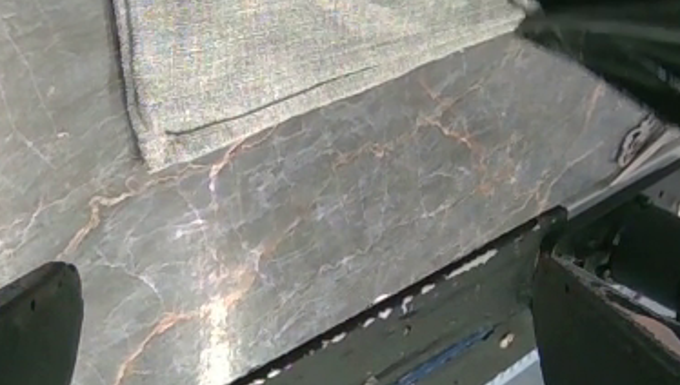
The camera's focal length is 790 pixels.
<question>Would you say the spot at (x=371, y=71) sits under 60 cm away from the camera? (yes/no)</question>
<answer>yes</answer>
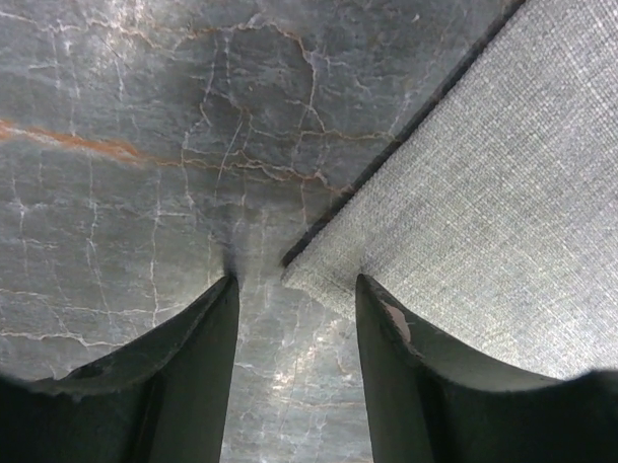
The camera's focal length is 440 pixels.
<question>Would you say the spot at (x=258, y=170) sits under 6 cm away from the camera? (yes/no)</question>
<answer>no</answer>
